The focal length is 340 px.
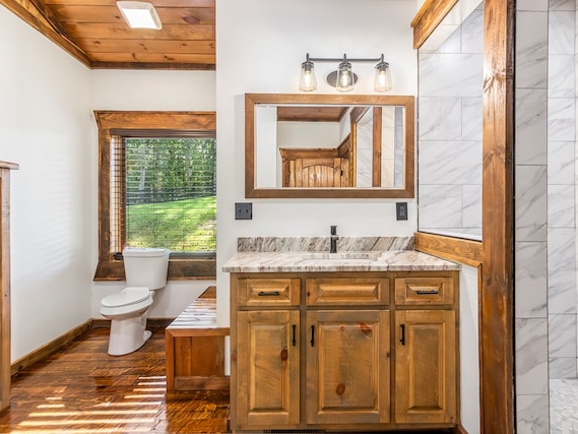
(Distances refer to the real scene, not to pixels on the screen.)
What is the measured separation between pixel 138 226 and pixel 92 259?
534 millimetres

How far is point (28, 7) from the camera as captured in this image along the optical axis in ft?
8.20

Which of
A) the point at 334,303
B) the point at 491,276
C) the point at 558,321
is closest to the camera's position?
the point at 491,276

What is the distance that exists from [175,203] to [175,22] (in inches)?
63.4

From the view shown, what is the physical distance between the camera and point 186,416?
1.93 metres

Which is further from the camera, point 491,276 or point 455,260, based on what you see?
point 455,260

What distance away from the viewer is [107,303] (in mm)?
2619

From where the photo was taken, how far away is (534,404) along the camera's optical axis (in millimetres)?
1301

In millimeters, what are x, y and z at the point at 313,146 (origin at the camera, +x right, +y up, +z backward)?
(161, 457, -2200)

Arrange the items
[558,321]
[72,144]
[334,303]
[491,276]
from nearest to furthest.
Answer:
[491,276] → [334,303] → [558,321] → [72,144]

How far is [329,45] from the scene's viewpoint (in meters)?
2.21

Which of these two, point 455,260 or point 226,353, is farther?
point 226,353

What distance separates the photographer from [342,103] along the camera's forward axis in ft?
7.12

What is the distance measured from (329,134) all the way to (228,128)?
0.66 metres

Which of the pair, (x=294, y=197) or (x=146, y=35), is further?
(x=146, y=35)

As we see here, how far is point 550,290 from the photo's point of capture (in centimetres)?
215

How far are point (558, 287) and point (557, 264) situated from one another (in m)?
0.14

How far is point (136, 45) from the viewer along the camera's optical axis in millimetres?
3054

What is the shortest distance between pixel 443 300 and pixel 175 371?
168 centimetres

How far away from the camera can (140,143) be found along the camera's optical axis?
3.42 metres

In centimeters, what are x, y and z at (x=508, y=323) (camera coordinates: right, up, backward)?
(86, -42, -131)

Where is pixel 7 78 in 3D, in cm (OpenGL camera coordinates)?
(-192, 94, -236)

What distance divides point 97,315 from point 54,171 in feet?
4.75
